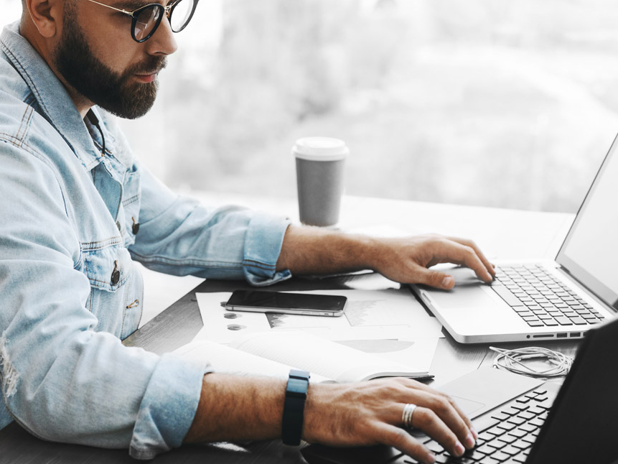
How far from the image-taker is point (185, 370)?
762 millimetres

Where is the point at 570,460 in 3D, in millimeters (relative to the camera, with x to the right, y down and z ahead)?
(218, 191, 670)

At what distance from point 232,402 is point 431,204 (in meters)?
1.01

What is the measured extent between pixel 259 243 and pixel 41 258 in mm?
482

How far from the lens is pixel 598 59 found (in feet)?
18.1

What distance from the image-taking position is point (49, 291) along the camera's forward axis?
29.7 inches

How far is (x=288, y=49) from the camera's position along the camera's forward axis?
6253 millimetres

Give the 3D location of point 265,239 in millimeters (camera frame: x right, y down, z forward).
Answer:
(-68, 12, 1219)

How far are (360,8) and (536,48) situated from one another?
1.31m

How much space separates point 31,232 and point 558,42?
540 centimetres

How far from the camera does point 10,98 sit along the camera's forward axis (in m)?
0.92

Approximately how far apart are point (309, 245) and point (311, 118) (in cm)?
518

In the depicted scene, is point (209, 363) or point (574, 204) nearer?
point (209, 363)

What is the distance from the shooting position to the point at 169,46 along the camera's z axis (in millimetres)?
1024

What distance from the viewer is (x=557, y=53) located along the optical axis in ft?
18.8

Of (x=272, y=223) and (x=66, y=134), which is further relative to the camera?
(x=272, y=223)

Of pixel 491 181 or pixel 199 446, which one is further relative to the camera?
pixel 491 181

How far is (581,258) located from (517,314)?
0.19 m

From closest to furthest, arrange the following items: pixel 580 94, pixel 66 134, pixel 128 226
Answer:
pixel 66 134 < pixel 128 226 < pixel 580 94

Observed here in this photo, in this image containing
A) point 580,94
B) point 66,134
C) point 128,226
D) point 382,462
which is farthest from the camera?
point 580,94

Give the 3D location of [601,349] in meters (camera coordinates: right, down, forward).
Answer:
(0.21, 0.09, 0.59)

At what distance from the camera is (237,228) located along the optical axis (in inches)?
49.3

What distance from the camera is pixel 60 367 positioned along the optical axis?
28.7 inches
